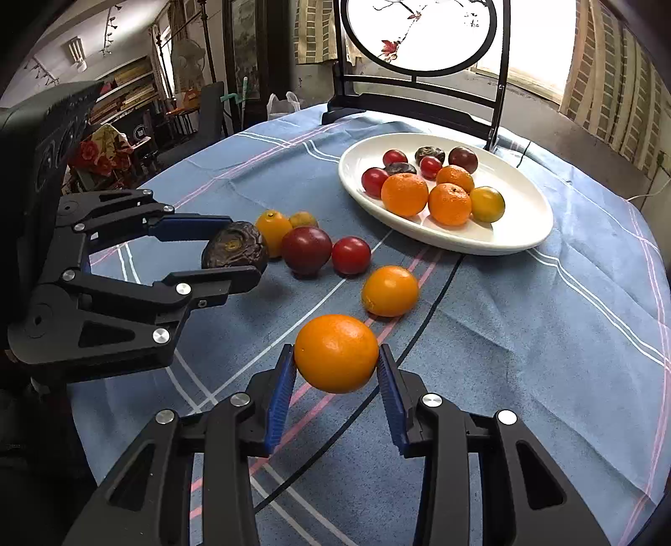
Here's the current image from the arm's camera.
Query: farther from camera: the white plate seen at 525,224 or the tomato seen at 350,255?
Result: The white plate
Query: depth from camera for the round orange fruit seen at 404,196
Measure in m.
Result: About 0.217 m
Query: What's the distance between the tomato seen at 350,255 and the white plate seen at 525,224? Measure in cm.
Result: About 20.4 cm
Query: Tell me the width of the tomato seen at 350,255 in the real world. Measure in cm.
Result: About 3.0 cm
